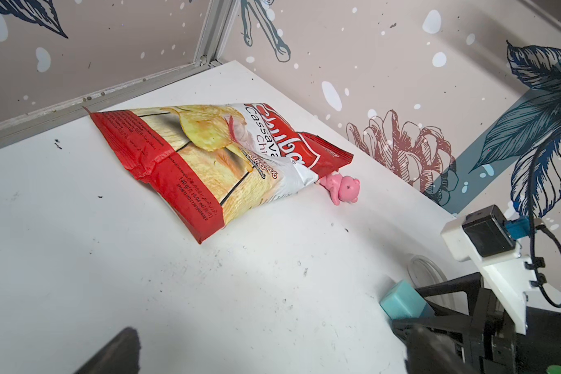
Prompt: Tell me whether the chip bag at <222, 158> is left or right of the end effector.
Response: Left, judging by the image.

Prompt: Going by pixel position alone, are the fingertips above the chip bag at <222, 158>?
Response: No.

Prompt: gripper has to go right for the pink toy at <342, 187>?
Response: yes

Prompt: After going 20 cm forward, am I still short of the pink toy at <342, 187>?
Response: yes

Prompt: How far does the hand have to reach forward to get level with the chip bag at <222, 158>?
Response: Approximately 185 mm.

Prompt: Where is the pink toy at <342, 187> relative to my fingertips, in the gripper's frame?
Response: Shift 109 mm to the right, 99 mm down and 295 mm forward.

